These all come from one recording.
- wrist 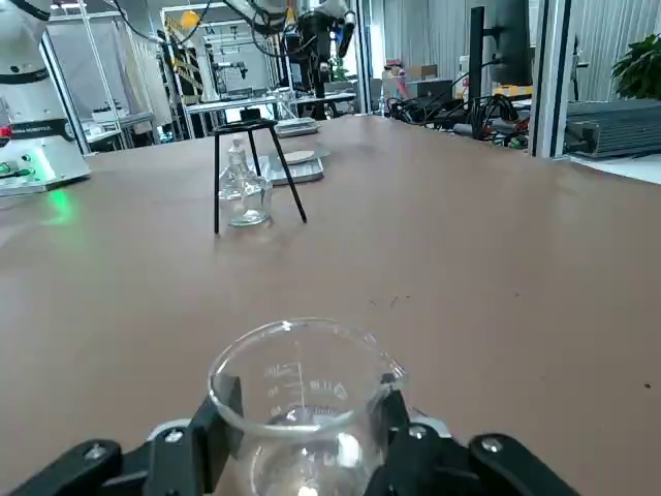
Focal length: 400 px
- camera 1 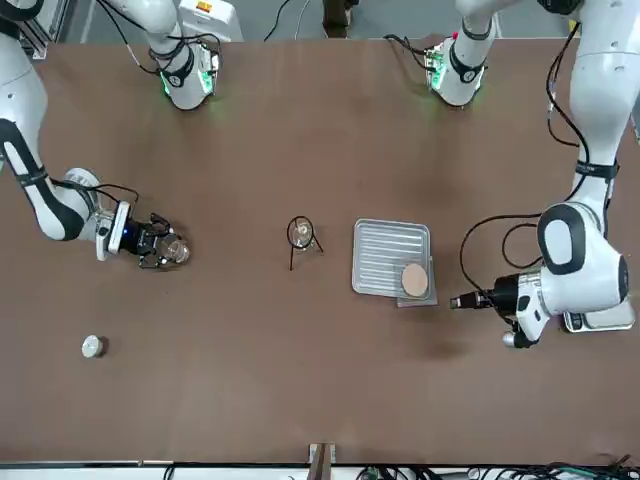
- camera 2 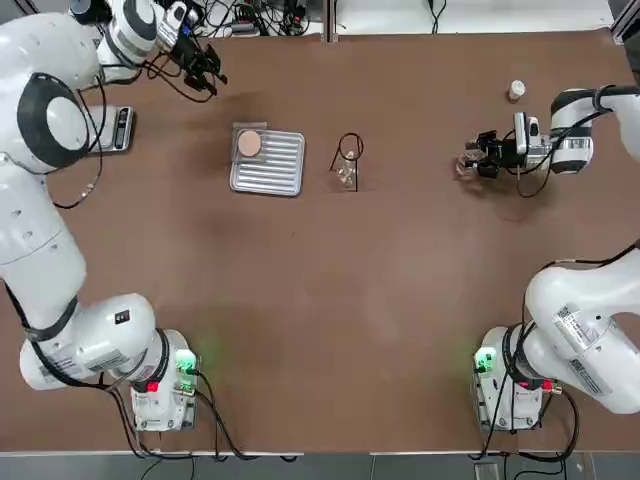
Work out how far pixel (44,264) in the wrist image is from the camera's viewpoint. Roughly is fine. The camera is 48 cm from pixel (44,264) in the wrist image.
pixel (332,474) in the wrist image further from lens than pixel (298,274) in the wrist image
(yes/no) no
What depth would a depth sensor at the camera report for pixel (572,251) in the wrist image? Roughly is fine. Somewhere near 36 cm.
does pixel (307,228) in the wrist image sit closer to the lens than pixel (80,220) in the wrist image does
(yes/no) yes
